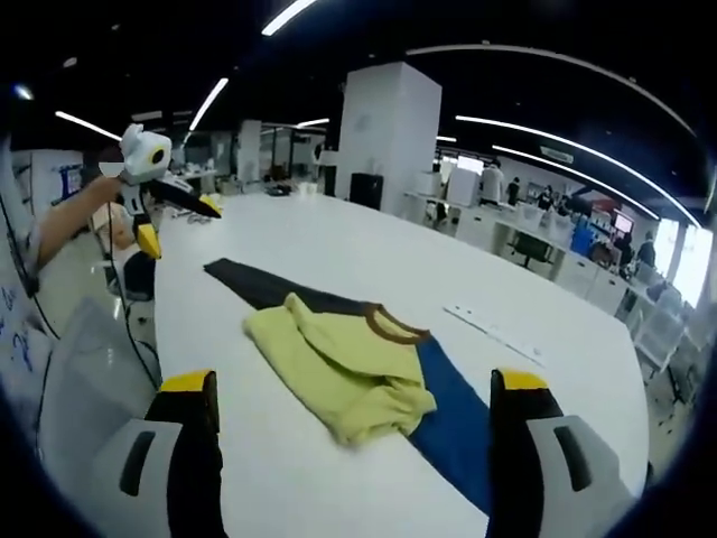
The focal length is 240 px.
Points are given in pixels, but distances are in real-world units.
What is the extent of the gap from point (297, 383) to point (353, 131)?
3390 mm

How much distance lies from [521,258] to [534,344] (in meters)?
2.95

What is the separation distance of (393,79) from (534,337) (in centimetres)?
315.4

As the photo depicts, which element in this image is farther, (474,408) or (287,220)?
(287,220)

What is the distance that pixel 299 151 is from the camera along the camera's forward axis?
5604mm

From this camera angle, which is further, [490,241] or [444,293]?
[490,241]

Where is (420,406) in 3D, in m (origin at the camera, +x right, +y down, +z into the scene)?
(0.086, 0.177, 0.265)

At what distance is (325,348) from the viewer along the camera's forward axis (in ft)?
1.25

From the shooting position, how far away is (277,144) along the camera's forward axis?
5239 mm

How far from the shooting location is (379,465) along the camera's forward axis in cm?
20.9

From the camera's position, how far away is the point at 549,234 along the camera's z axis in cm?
170.6

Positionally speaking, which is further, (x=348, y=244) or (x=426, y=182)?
(x=426, y=182)

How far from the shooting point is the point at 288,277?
58.1cm

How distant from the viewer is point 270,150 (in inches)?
205.30

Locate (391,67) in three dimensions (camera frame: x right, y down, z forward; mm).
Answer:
(475, -2605, 2201)

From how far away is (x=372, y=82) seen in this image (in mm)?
2463

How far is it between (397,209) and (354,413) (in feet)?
9.84

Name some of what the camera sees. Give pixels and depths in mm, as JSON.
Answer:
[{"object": "dark-and-blue template strip", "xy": [448, 410], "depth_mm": 279}]
